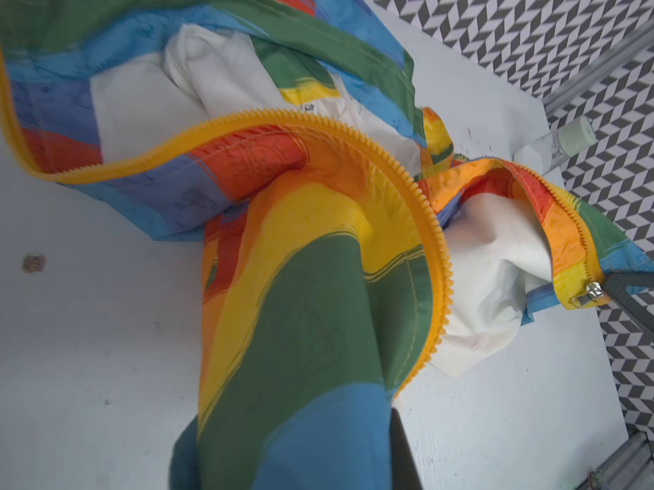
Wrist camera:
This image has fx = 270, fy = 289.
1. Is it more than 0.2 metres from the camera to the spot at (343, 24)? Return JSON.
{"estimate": true}
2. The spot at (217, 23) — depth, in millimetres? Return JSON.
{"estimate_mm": 281}
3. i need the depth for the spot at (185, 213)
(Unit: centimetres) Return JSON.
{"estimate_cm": 20.3}
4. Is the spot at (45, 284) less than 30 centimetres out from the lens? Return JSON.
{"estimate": true}
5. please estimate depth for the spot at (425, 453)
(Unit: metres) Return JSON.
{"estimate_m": 0.263}
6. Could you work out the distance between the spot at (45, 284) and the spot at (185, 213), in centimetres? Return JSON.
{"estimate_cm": 9.3}
